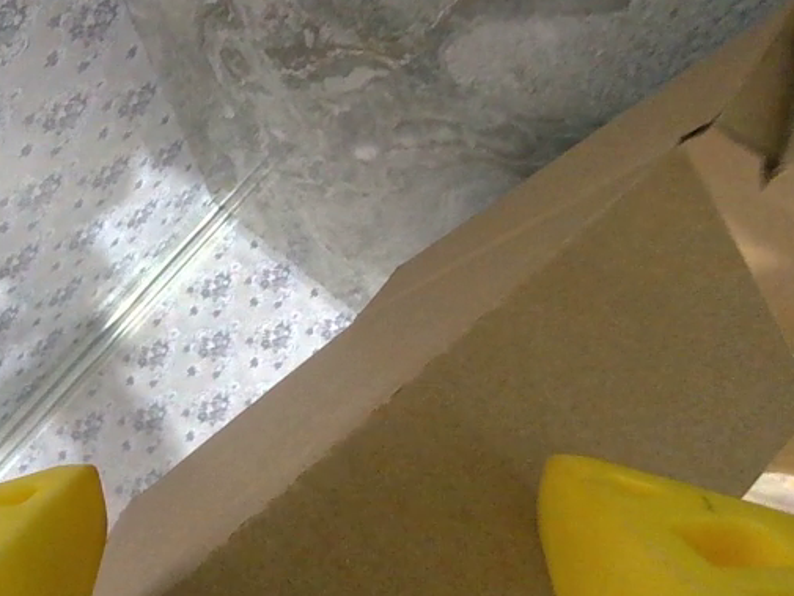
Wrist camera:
For this image, determine the depth of the cardboard near (621, 315). [cm] ~11.3 cm
How far do I shift left or right to line up with the cardboard near (621, 315)? [cm] right by 5.6 cm
on the wrist cam picture how far up or down is the cardboard near (621, 315) from where the fingers aim
[cm] up by 1.4 cm
